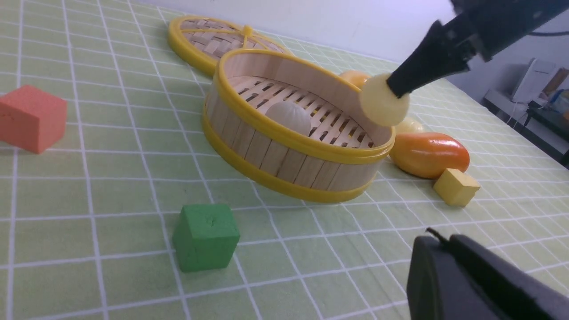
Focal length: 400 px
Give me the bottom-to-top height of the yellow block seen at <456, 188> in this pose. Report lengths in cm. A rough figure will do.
4 cm.

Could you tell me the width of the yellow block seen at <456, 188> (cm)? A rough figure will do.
5 cm.

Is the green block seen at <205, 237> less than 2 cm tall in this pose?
No.

